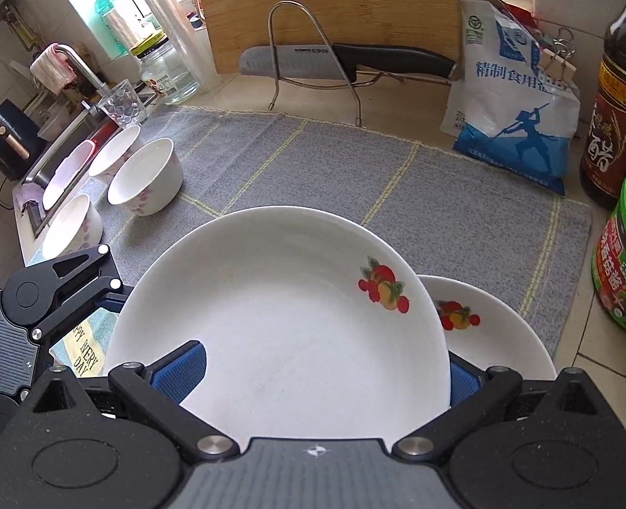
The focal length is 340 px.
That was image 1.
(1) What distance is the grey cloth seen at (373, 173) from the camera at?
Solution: 31 centimetres
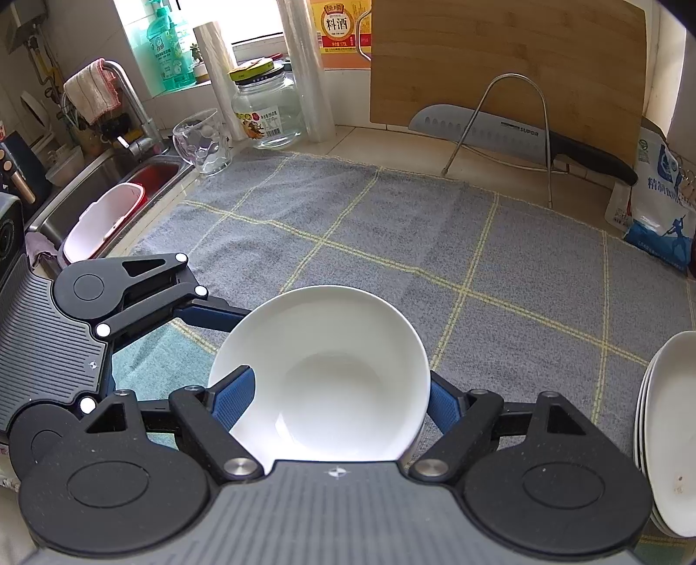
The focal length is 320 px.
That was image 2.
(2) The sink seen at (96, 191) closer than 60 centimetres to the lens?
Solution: nope
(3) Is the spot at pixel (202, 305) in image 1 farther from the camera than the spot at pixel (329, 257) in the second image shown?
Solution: nope
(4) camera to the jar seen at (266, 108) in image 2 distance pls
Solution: 43 centimetres
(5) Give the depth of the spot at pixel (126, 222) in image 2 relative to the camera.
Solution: 44 centimetres
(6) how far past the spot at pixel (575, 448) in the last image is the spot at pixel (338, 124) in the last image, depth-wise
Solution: 46 centimetres
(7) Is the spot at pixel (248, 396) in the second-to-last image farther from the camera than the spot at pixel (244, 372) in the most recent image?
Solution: yep
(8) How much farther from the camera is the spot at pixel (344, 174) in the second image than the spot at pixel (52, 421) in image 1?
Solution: 35 centimetres
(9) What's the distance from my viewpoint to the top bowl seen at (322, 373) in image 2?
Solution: 17 centimetres
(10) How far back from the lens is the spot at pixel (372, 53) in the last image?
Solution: 33 centimetres
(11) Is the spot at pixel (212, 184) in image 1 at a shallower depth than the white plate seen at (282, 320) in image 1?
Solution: nope
